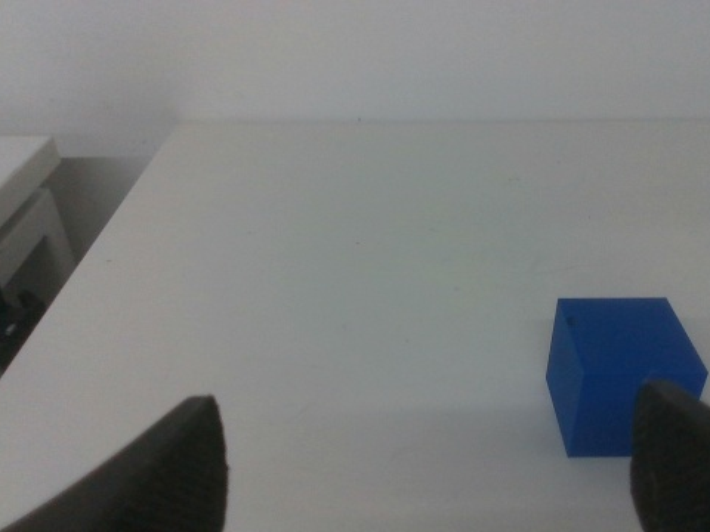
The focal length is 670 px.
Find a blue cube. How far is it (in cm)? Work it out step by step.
Position in the image: (621, 346)
Endpoints: (626, 299), (626, 455)
Size in the image = 455 - 299 = 156 px
True size ≈ 6.8 cm
Distance = focal length × true size / size in the image = 670 × 6.8 / 156 = 29.2 cm
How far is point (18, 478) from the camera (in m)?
0.287
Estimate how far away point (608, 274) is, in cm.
41.4
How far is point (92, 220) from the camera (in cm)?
67.7
